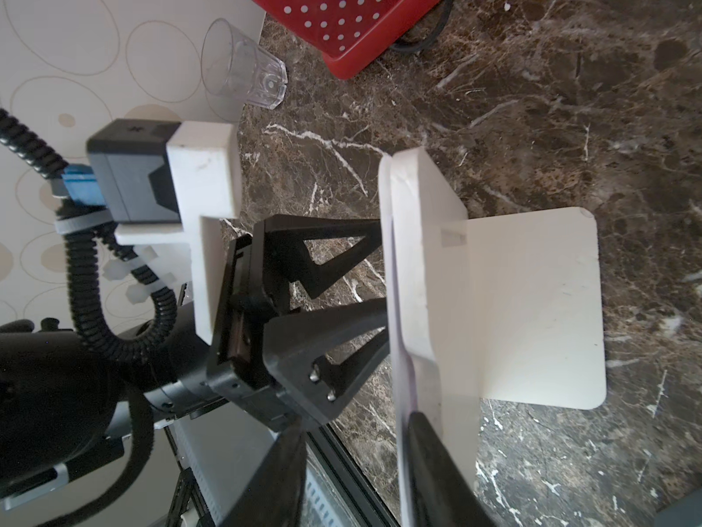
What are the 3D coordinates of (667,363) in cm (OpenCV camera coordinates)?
(22.1, 6.5, 20.2)

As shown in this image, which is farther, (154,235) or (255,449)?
(255,449)

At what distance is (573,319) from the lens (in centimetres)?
22.8

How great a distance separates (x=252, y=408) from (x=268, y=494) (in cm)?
8.8

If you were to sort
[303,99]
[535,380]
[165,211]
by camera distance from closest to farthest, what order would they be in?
[165,211] → [535,380] → [303,99]

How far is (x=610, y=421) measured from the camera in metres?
0.224

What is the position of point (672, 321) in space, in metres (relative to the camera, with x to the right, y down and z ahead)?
(0.221, 0.037, 0.199)

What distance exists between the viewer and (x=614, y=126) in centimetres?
21.0

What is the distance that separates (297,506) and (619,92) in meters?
0.301

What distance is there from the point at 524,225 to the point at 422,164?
203 mm

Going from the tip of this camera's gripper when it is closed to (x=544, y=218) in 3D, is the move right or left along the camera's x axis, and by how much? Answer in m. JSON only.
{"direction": "right", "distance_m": 0.157}

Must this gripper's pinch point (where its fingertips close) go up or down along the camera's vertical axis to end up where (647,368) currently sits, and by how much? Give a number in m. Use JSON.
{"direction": "down", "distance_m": 0.020}

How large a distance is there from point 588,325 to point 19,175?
0.703 metres

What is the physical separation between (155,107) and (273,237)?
0.457 m

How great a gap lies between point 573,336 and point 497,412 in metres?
0.096

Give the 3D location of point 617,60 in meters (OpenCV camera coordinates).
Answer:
(0.191, -0.136, 0.207)

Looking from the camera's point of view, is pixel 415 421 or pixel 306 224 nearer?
pixel 415 421

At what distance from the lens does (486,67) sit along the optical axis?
0.857ft

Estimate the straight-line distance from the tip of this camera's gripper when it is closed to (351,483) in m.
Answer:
0.383

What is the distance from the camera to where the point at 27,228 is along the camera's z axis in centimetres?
46.1

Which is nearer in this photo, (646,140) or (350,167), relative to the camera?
(646,140)

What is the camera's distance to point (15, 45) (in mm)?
360

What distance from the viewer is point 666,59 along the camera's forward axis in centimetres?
19.2

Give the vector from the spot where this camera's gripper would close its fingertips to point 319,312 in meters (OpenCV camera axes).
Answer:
(-0.017, -0.029, 0.042)

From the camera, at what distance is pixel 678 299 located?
0.196m

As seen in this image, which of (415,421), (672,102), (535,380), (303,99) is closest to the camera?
(415,421)

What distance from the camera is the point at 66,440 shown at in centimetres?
12.3
